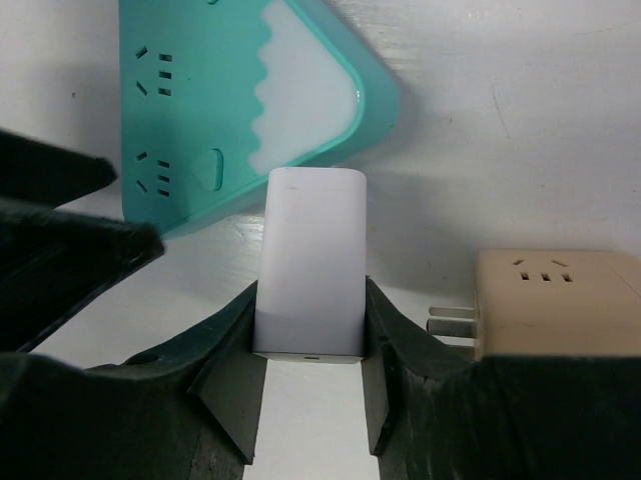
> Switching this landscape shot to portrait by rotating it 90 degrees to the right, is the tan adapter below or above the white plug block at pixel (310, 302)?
Below.
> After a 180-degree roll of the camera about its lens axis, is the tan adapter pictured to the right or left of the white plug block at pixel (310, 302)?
Left.
